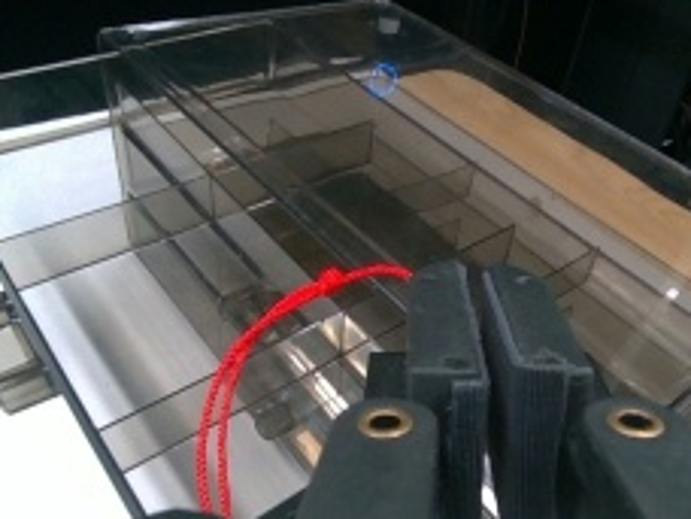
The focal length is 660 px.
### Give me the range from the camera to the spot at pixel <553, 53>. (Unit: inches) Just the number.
55.3

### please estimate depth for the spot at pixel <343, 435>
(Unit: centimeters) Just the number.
6.8

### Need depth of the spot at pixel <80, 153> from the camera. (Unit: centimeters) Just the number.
26.6

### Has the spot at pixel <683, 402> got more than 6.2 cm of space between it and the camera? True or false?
True

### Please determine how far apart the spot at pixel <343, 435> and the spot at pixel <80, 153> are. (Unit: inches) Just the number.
9.1

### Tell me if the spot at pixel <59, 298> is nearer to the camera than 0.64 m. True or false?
True

